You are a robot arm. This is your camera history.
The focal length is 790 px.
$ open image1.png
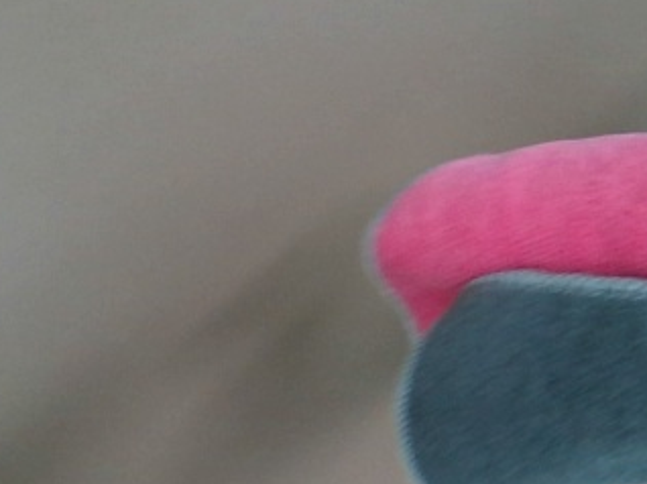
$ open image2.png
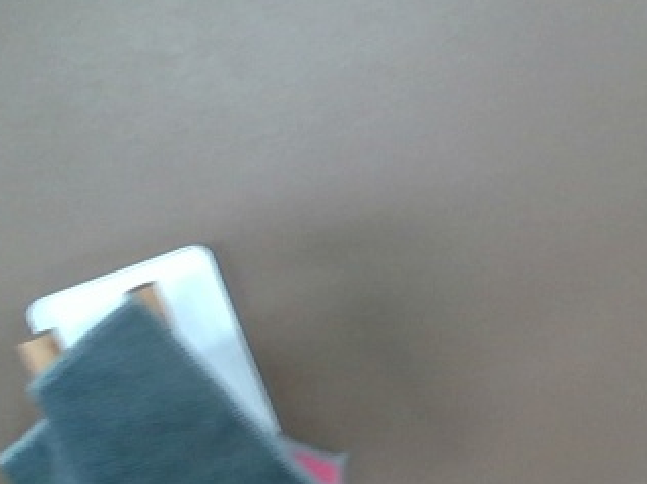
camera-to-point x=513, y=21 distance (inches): 18
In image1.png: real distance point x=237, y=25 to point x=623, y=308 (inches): 15
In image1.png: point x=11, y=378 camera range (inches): 19
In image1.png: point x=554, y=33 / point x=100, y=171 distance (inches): 17
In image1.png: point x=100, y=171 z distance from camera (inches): 21
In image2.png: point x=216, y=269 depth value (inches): 18
